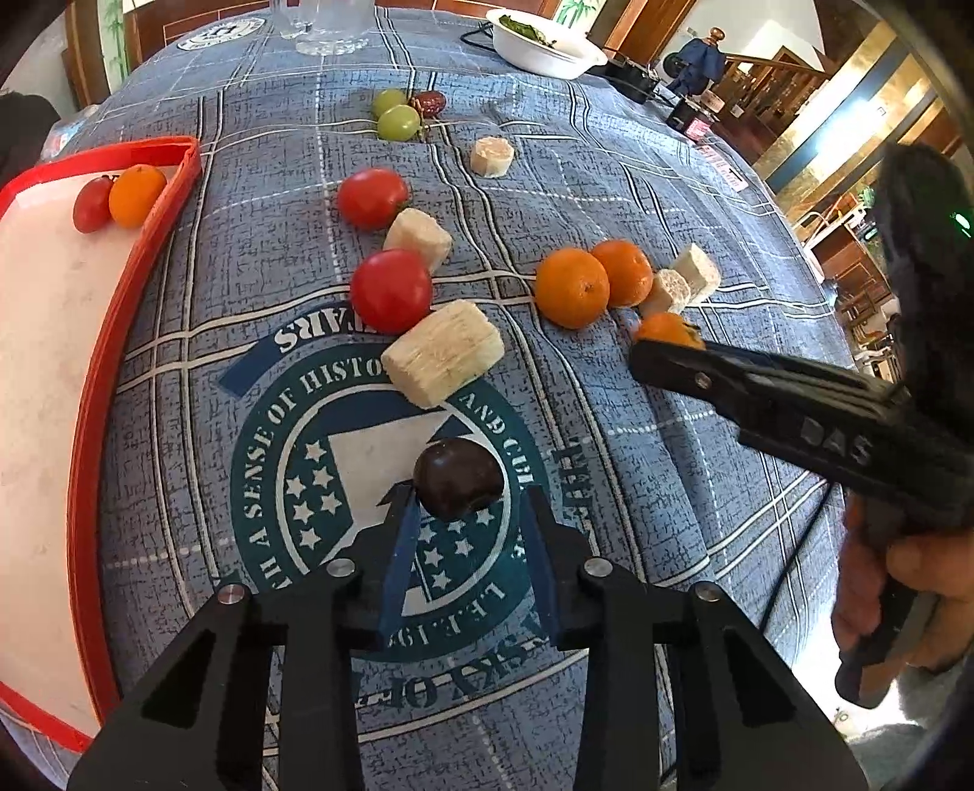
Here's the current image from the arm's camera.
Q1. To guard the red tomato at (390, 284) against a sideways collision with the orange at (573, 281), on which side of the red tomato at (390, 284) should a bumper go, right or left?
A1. right

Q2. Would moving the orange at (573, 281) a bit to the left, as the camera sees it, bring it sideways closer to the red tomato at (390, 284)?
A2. yes

